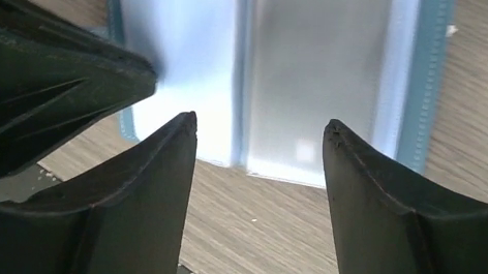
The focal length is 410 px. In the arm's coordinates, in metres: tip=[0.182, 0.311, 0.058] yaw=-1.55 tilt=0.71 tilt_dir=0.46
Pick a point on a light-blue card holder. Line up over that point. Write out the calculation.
Light-blue card holder: pixel (274, 44)
Spot straight below the gripper: (283, 102)
Offset right in the picture ≈ -0.004 m
Offset up in the picture ≈ 0.026 m
Picture right, in the arm's axes = (cos(yaw), sin(yaw)) = (cos(-1.55), sin(-1.55)) = (0.021, -1.000)
Picture up, in the arm's axes = (-sin(yaw), cos(yaw)) = (1.000, 0.021)
Move = offset right * picture right + offset up * picture up = -0.004 * (0.021, -1.000) + 0.026 * (1.000, 0.021) = (0.026, 0.005) m
New position = tip + move = (0.182, 0.311) + (0.026, 0.005) = (0.208, 0.316) m
Distance to move = sqrt(0.026^2 + 0.005^2) = 0.026 m
Lined up before the move (within 0.02 m)? 0.026 >= 0.02, so no
